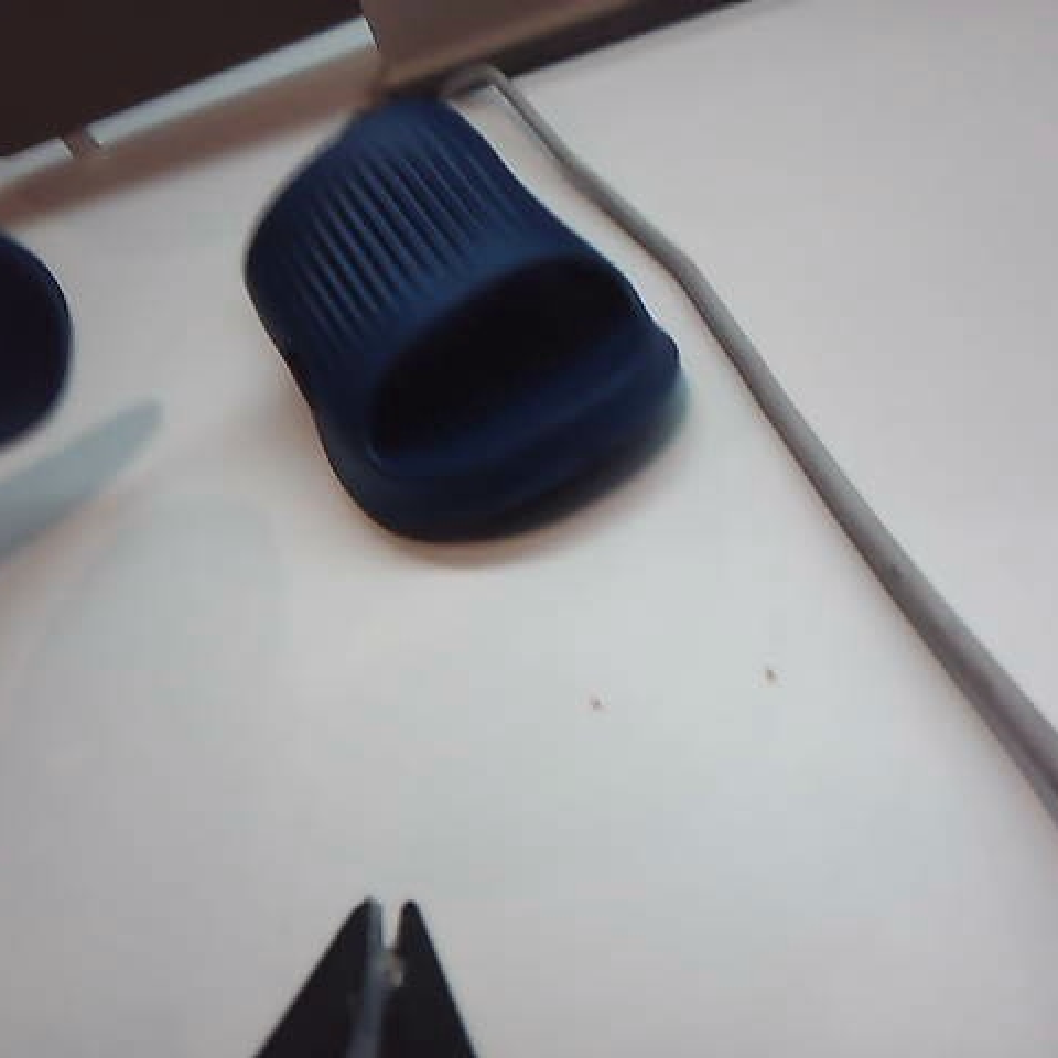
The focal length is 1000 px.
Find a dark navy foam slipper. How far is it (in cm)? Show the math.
Location: (472, 353)
Opposite edges: (313, 414), (565, 228)
Size in the image = sqrt((565 - 313)^2 + (414 - 228)^2) = 313 px
Real size ≈ 10.1 cm
Depth = focal length * real size / size in the image = 1000 * 10.1 / 313 = 32.3 cm
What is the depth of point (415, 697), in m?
0.273
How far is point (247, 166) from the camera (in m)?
0.637
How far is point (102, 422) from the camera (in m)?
0.470
